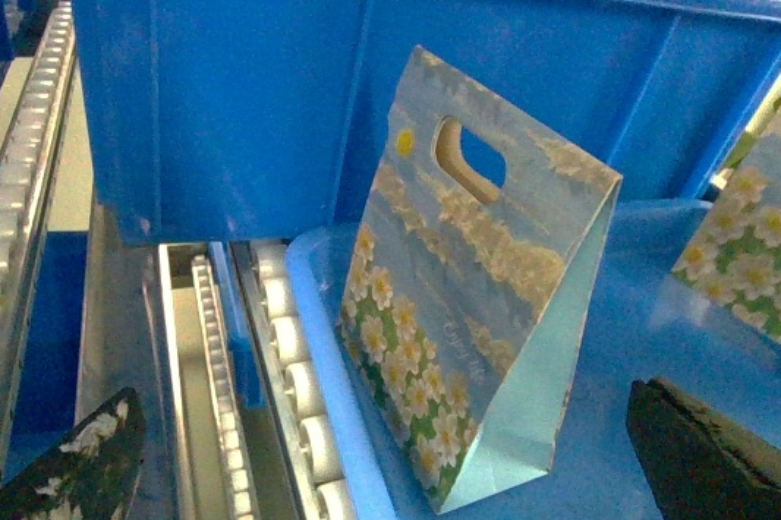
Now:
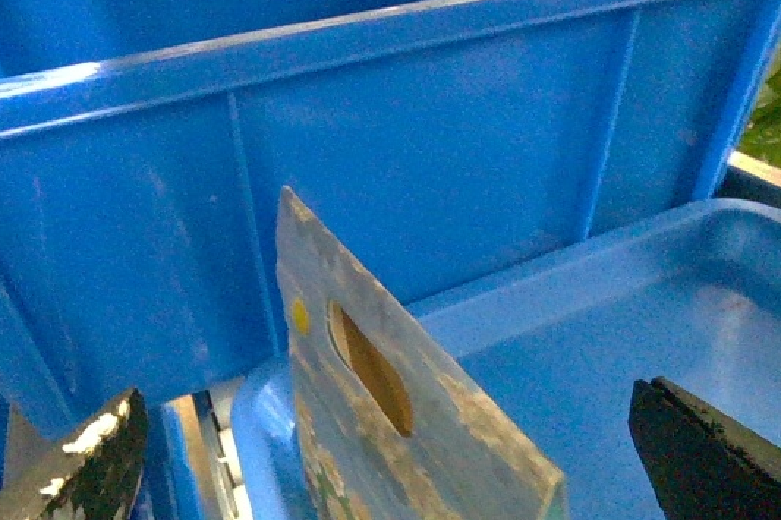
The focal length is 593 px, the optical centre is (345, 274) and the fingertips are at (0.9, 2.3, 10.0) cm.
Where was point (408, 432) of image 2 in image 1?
[492, 200]
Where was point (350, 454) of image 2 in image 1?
[413, 256]
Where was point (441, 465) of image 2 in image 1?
[522, 207]
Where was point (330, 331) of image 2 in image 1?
[434, 147]
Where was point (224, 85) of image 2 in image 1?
out of view
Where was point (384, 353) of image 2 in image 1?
[491, 142]
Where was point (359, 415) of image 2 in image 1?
[445, 204]
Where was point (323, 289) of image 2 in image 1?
[440, 112]
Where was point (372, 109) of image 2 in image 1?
[466, 29]
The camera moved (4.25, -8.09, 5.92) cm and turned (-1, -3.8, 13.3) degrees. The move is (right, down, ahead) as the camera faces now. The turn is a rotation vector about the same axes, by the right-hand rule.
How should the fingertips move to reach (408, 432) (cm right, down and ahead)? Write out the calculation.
In image 1: (492, 200)
Lens distortion: small
With the camera's turn undone = (492, 200) rotated by (1, 3.8, -13.3) degrees = (512, 151)
Parallax in y = 151 - 432 = -281 px
Pixels from centre = 151 - 274 = -123 px
Depth = (focal length · move down - pixels from centre · move ahead) / parallax = (593 · (-8.09) - (-123) · 5.92) / (-281) = (-4797.37 - (-728.16)) / (-281) = -4069.21 / (-281) = 14.5 cm
Right of the camera = (x - centre x) · depth / focal length = (408 - 345) · 14.5 / 593 = 1.5 cm
Down from the camera = (y - centre y) · depth / focal length = (432 - 274) · 14.5 / 593 = 3.9 cm
From the fingertips = (right, down, depth) - fingertips = (1.5, 3.9, 14.5) - (0.9, 2.3, 10.0) = (0.6, 1.6, 4.5) cm
Between the fingers? no
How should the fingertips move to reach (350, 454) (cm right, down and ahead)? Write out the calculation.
In image 1: (413, 256)
Lens distortion: small
With the camera's turn undone = (413, 256) rotated by (1, 3.8, -13.3) degrees = (446, 226)
Parallax in y = 226 - 454 = -228 px
Pixels from centre = 226 - 274 = -48 px
Depth = (focal length · move down - pixels from centre · move ahead) / parallax = (593 · (-8.09) - (-48) · 5.92) / (-228) = (-4797.37 - (-284.16)) / (-228) = -4513.21 / (-228) = 19.8 cm
Right of the camera = (x - centre x) · depth / focal length = (350 - 345) · 19.8 / 593 = 0.2 cm
Down from the camera = (y - centre y) · depth / focal length = (454 - 274) · 19.8 / 593 = 6.0 cm
From the fingertips = (right, down, depth) - fingertips = (0.2, 6.0, 19.8) - (0.9, 2.3, 10.0) = (-0.7, 3.7, 9.8) cm
Between the fingers? no
